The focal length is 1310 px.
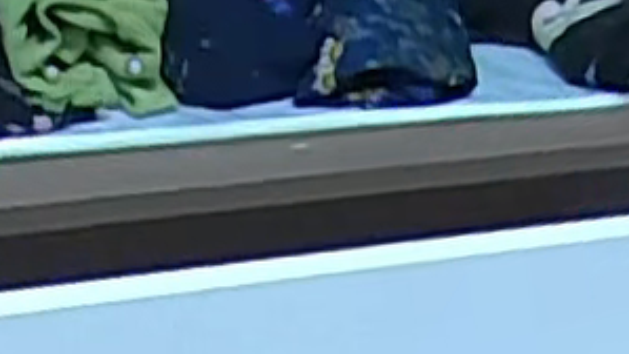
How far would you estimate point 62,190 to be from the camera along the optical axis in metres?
0.684

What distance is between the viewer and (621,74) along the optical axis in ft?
2.611

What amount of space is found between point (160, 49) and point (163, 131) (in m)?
0.050

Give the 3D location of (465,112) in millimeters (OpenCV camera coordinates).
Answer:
(90, -38, 776)

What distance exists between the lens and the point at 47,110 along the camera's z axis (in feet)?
2.438

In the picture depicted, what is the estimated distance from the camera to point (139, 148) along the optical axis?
720mm

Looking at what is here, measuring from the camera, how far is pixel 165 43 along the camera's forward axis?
75.2cm

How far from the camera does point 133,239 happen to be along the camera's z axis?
27.13 inches

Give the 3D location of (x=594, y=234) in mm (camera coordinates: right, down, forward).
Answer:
(166, 34, 773)

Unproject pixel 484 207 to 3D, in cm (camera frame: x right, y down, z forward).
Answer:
(9.8, 1.7, 74.8)

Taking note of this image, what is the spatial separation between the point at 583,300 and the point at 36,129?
1.104 feet

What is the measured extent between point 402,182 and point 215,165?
10.3cm

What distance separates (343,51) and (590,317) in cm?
22.2

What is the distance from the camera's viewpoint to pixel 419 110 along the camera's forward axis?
2.521ft

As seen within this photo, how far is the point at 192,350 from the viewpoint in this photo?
708mm

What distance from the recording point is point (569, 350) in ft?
2.645

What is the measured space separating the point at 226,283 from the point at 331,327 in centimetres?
6.7

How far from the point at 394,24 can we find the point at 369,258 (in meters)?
0.146
